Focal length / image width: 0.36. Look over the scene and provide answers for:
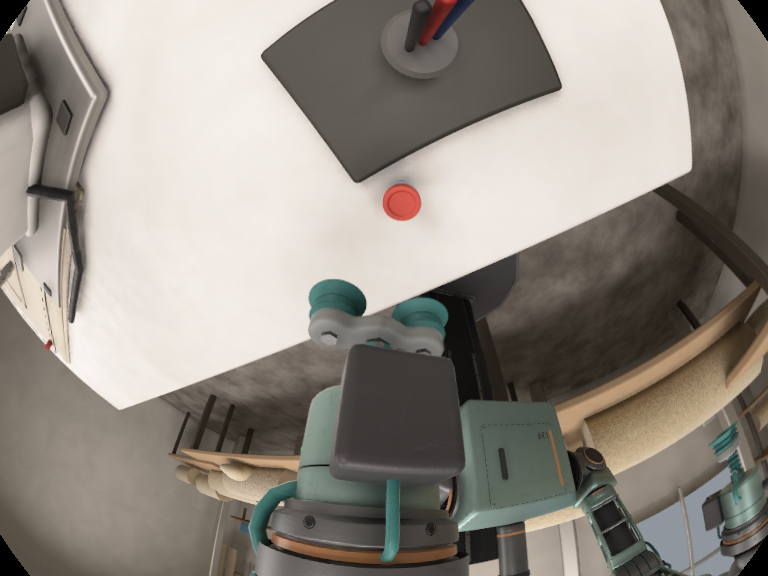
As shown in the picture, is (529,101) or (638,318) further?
(638,318)

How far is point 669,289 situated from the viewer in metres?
1.344

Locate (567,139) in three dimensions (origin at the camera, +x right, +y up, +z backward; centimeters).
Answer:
(23.0, 18.6, -25.5)

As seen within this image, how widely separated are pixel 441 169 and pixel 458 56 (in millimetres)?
142

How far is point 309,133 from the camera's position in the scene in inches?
10.86

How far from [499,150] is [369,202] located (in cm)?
17.4

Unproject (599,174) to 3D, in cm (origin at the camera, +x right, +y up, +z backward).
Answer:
(29.9, 15.7, -27.6)

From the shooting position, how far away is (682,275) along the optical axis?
1247 mm

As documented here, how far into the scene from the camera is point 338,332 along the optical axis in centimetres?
13.0

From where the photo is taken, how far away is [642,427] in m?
0.668

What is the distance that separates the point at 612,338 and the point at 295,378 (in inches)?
104.97

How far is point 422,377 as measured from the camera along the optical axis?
7.1 centimetres

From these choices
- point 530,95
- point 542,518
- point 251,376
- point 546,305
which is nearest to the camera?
point 530,95

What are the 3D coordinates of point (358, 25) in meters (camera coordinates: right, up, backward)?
(-0.025, 0.261, -0.184)

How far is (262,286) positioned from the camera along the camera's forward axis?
1.406 feet

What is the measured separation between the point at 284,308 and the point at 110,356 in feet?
3.361

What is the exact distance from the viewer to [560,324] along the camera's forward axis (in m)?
1.590

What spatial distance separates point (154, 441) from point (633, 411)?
5128 mm

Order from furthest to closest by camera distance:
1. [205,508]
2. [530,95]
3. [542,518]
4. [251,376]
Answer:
[205,508], [251,376], [542,518], [530,95]

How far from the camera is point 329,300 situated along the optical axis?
0.133m

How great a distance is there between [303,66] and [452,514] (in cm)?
66.0

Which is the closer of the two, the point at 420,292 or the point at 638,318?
the point at 420,292

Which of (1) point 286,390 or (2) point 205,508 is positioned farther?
(2) point 205,508
